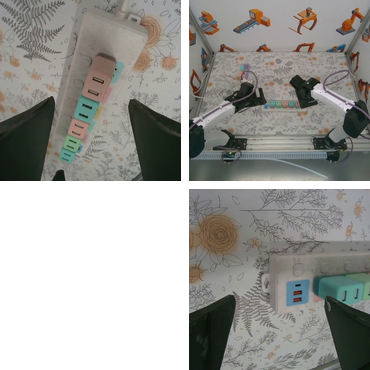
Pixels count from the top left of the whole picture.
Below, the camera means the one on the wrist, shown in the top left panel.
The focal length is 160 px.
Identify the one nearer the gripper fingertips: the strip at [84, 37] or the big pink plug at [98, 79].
big pink plug
